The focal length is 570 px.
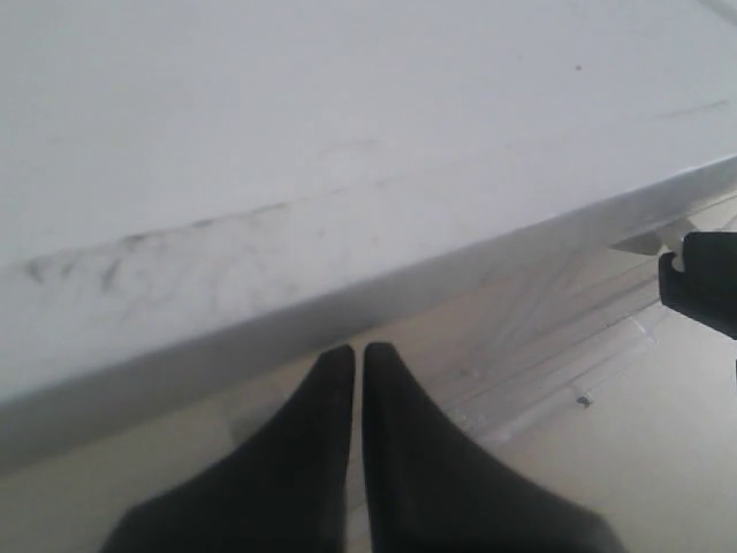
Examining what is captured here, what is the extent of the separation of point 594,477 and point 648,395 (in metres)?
0.087

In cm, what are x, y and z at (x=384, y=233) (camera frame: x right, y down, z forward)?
(0.3, -0.3, 9.1)

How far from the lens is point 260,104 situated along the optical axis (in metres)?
0.116

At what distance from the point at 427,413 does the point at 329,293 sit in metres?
0.024

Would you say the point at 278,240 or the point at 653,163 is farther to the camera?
the point at 653,163

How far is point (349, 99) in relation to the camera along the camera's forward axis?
4.91 inches

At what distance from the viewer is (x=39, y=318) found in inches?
2.62

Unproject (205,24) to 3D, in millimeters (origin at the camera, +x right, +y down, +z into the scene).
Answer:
(-37, -53, 133)

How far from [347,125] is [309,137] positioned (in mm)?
10

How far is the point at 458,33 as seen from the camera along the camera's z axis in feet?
0.543

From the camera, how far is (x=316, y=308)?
8.2 centimetres

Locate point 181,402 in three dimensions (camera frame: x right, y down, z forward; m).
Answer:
(-0.026, 0.021, 0.080)

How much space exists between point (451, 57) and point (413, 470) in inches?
4.59

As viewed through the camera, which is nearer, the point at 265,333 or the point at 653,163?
the point at 265,333

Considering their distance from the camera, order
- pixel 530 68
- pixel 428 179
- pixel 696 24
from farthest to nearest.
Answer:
pixel 696 24, pixel 530 68, pixel 428 179

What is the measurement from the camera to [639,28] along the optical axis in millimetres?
205

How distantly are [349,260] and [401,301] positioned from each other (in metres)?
0.017

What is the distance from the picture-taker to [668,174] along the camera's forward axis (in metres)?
0.129

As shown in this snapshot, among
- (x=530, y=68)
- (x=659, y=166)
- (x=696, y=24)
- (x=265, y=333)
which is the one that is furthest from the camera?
(x=696, y=24)

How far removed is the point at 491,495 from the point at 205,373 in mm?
40

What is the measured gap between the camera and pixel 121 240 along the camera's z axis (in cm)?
7.6

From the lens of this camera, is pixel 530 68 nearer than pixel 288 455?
No

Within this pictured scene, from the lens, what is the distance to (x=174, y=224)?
0.081m
